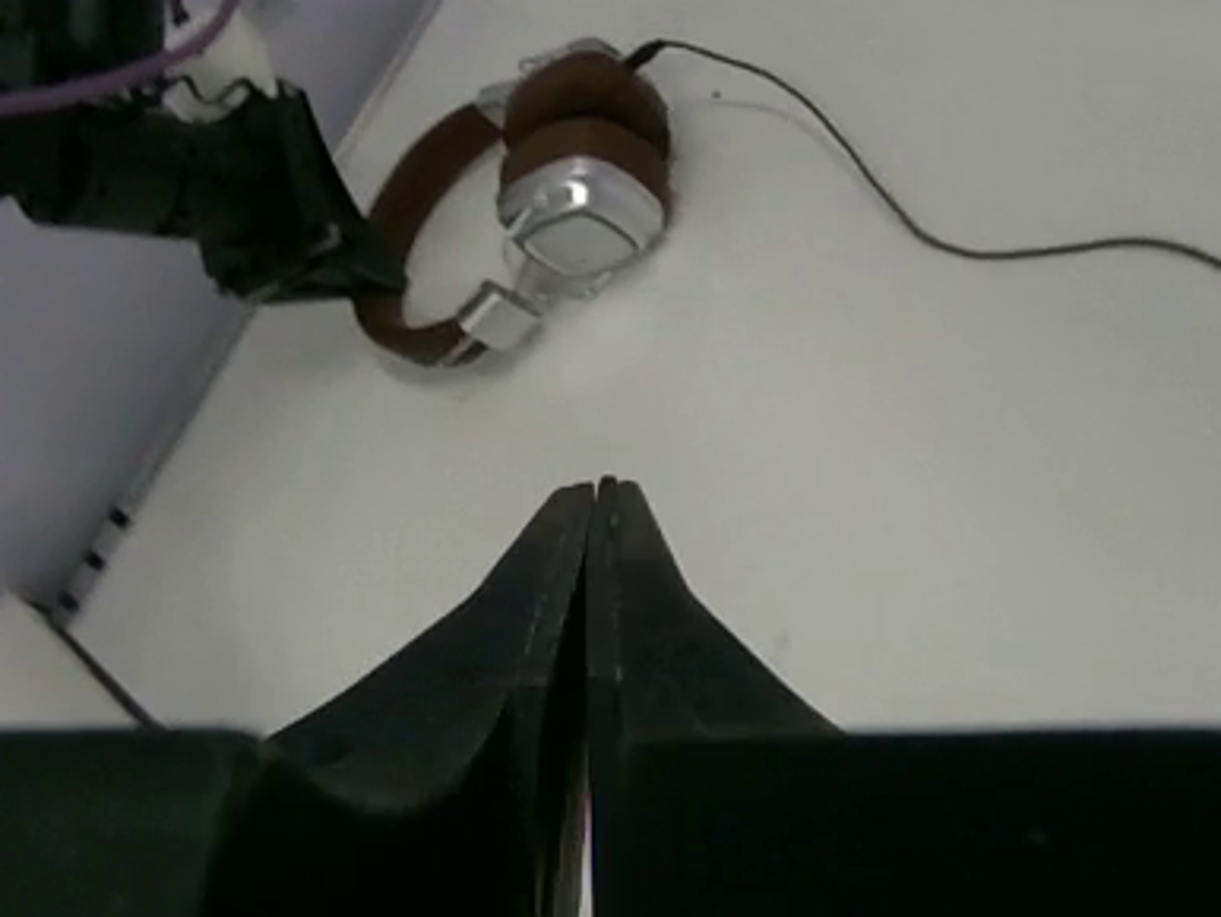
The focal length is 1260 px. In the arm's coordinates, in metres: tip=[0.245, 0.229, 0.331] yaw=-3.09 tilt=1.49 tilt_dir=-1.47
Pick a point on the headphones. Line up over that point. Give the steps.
Headphones: pixel (583, 131)
Spot straight below the gripper: (1191, 914)
Gap right in the image: about -0.165 m
Gap up in the image: about 0.336 m
Image right, in the arm's axes = (cos(yaw), sin(yaw)) = (cos(-3.09), sin(-3.09)) = (-0.999, -0.052)
Image up, in the arm's axes = (-sin(yaw), cos(yaw)) = (0.052, -0.999)
Move = gap right * image right + gap up * image up = -0.165 * (-0.999, -0.052) + 0.336 * (0.052, -0.999) = (0.182, -0.327) m
Goal = tip + move = (0.245, 0.229) + (0.182, -0.327) = (0.427, -0.098) m
Length of the move = sqrt(0.182^2 + (-0.327)^2) = 0.374 m
Lined up before the move (within 0.02 m)? 0.374 >= 0.02, so no
